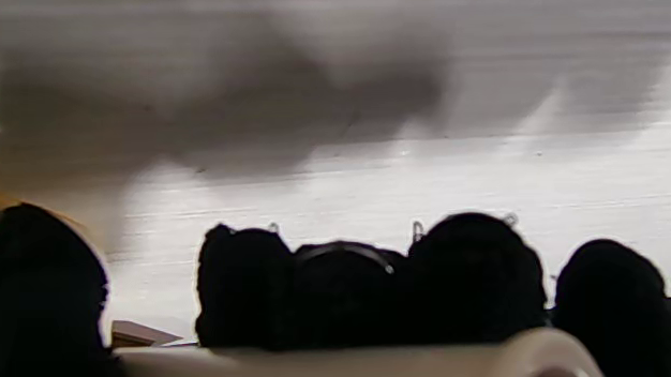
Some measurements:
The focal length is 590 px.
Is the point at <233, 56> less than 4.1cm out from the lens? no
For this image, determine the depth of the point at <60, 58>. 8.4cm from the camera.
Is the point at <237, 151> less than 5.5cm out from the lens? no
What's the distance between the point at <233, 56> and the point at <662, 130>? Approximately 8.8cm.
Roughly how far is the point at <509, 189> from the point at <60, 58> in the actual scene? Roughly 10.6cm.
For the point at <452, 191> and the point at <662, 130>, whose distance to the camera is larger? The point at <452, 191> sits farther back.
Find the real distance, not the image one, between the point at <452, 191> and the point at <237, 151>. Just about 5.9cm.
